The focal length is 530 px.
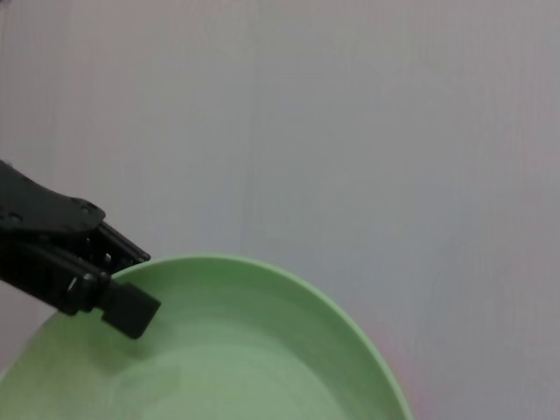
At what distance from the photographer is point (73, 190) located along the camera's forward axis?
0.528 metres

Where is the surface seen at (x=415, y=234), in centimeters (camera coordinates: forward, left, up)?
(43.1, -10.5, -1.9)

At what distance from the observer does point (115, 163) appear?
0.516 metres

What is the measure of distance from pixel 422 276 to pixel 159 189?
9.91 inches

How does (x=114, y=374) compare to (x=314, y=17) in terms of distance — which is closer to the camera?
(x=114, y=374)

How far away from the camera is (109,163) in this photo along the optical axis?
51.8 centimetres

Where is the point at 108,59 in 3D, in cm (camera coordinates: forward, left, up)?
(52.6, 17.5, 15.0)

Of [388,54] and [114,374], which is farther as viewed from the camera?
[388,54]

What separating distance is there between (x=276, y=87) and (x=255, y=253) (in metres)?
0.150

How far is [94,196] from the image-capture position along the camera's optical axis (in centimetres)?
51.7

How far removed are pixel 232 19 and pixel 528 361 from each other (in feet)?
1.248

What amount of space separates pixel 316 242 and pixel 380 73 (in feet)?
0.500

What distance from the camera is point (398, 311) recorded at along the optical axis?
1.415 feet

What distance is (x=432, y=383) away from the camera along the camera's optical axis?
41.9 centimetres

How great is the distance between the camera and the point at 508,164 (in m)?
0.412

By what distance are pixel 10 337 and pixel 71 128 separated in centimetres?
20.6

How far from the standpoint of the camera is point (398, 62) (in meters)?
0.442

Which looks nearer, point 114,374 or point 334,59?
point 114,374

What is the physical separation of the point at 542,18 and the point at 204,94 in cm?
28.9

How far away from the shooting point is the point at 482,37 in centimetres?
42.4

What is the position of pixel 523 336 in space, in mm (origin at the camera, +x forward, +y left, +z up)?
(401, -178, -94)
